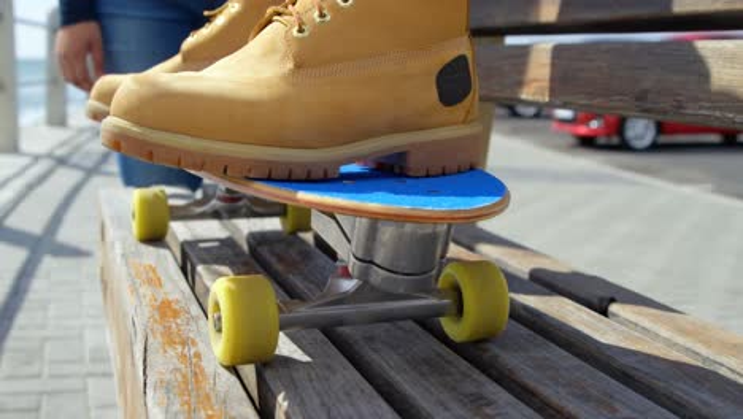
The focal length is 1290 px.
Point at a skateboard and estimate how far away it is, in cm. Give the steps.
Location: (370, 261)
Opposite edges: (211, 292), (504, 210)
Size in pixels = sqrt((504 - 211)**2 + (292 - 210)**2) = 304 px
True size ~ 23.7 cm
Depth = focal length * true size / size in pixels = 1290 * 23.7 / 304 = 100.6 cm
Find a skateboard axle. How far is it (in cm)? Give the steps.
Location: (365, 307)
Opposite edges: (280, 313), (458, 300)
Size in pixels = sqrt((458 - 280)**2 + (313 - 300)**2) = 178 px
True size ~ 14.2 cm
Depth = focal length * true size / size in pixels = 1290 * 14.2 / 178 = 102.9 cm
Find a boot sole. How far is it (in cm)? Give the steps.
Location: (305, 161)
Opposite edges: (102, 142), (486, 154)
Size in pixels = sqrt((486 - 102)**2 + (154 - 142)**2) = 384 px
True size ~ 28.8 cm
Depth = focal length * true size / size in pixels = 1290 * 28.8 / 384 = 96.8 cm
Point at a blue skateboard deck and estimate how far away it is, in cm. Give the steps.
Location: (386, 194)
Opposite edges: (202, 175), (507, 200)
Size in pixels = sqrt((507 - 202)**2 + (200 - 175)**2) = 306 px
True size ~ 22.2 cm
Depth = focal length * true size / size in pixels = 1290 * 22.2 / 306 = 93.6 cm
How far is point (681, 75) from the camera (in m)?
1.086
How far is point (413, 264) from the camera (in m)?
1.014
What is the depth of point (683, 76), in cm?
108.4
